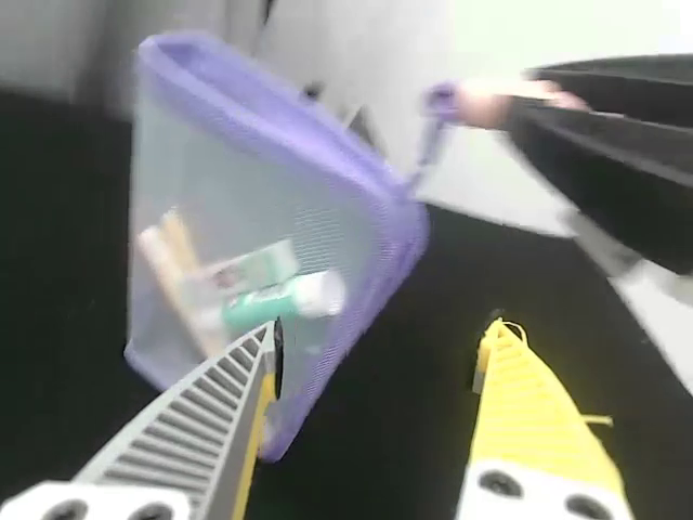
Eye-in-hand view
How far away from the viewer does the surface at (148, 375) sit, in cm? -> Approx. 33.0 centimetres.
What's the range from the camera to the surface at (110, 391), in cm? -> Approx. 31.2 centimetres.
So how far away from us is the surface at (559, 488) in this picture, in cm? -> Approx. 7.4 centimetres.
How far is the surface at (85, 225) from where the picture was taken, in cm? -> Approx. 38.5 centimetres.
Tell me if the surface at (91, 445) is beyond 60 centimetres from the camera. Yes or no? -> No.
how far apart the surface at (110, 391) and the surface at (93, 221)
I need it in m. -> Approx. 0.146 metres.
